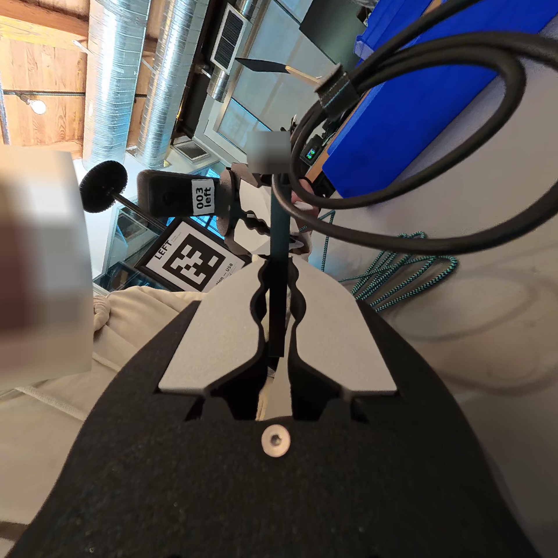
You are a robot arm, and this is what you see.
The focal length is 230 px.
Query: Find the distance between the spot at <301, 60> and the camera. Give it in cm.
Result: 400.5 cm or so.
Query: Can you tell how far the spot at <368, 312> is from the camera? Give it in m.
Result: 0.089 m or so.
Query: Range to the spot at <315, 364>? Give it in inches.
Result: That's 2.7 in.
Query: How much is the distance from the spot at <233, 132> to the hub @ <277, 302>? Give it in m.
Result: Roughly 5.841 m.
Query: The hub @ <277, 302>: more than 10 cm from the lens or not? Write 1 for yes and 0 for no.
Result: 1
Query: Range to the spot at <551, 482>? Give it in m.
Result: 0.078 m.
